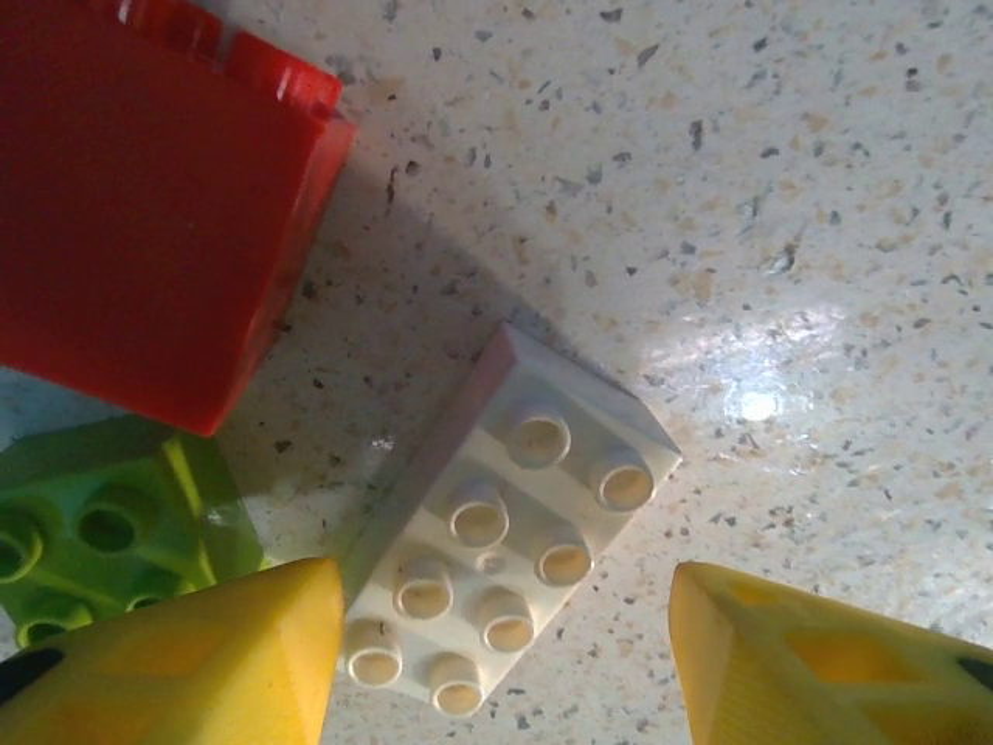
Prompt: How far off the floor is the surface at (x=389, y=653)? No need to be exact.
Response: 23 mm

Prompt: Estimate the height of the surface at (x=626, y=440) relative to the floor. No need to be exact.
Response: 19 mm

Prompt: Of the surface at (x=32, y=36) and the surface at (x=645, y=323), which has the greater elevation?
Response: the surface at (x=32, y=36)

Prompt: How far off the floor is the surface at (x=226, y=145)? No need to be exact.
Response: 31 mm

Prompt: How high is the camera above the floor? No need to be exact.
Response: 97 mm

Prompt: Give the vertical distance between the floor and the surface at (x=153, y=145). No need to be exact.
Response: 31 mm

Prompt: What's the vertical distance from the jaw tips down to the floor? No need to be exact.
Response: 24 mm

